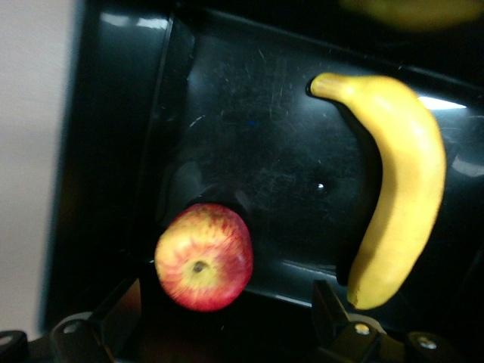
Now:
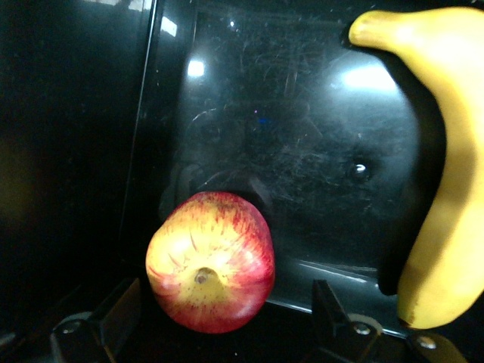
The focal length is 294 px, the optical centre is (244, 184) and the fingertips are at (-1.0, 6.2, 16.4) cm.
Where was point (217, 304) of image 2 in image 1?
[209, 288]
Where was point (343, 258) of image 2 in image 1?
[308, 256]
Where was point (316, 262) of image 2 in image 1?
[286, 259]
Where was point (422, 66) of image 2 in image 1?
[363, 115]
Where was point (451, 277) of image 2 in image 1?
[383, 269]
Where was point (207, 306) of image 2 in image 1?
[201, 290]
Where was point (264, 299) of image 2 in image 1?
[244, 284]
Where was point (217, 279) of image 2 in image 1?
[210, 270]
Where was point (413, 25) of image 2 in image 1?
[354, 87]
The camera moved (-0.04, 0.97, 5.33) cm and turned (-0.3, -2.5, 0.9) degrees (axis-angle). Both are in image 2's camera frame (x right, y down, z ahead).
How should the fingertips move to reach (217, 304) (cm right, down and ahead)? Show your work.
Same point in image 1: (209, 288)
Lens distortion: small
Corrected for the turn = (209, 288) rotated by (0.3, 2.5, -0.9) degrees = (224, 286)
Disparity in y = 286 - 304 = -18 px
Pixels from centre = 286 - 184 = 102 px
Depth = (focal length · move down - pixels from centre · move ahead) / disparity = (294 · 0.97 - 102 · 5.33) / (-18) = (285.18 - 543.66) / (-18) = -258.48 / (-18) = 14.4 cm
Right of the camera = (x - centre x) · depth / focal length = (217 - 244) · 14.4 / 294 = -1.3 cm
Down from the camera = (y - centre y) · depth / focal length = (304 - 184) · 14.4 / 294 = 5.9 cm
Offset = (right, down, depth) - fingertips = (-1.3, 5.9, 14.4) - (-1.0, 6.2, 16.4) = (-0.3, -0.3, -2.0) cm
Is that point where the fingertips would close? yes
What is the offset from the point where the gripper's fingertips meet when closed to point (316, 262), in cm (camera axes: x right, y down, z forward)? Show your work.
Same point in image 1: (286, 259)
Lens distortion: small
Corrected for the turn = (286, 259) rotated by (0.3, 2.5, -0.9) degrees = (300, 257)
Disparity in x = 300 - 316 = -16 px
Pixels from centre = 300 - 244 = 56 px
Depth = (focal length · move right - pixels from centre · move ahead) / disparity = (294 · (-0.04) - 56 · 5.33) / (-16) = (-11.76 - 298.48) / (-16) = -310.24 / (-16) = 19.4 cm
Right of the camera = (x - centre x) · depth / focal length = (316 - 244) · 19.4 / 294 = 4.8 cm
Down from the camera = (y - centre y) · depth / focal length = (262 - 184) · 19.4 / 294 = 5.1 cm
Offset = (right, down, depth) - fingertips = (4.8, 5.1, 19.4) - (-1.0, 6.2, 16.4) = (5.8, -1.1, 3.0) cm
Is that point where the fingertips would close? no
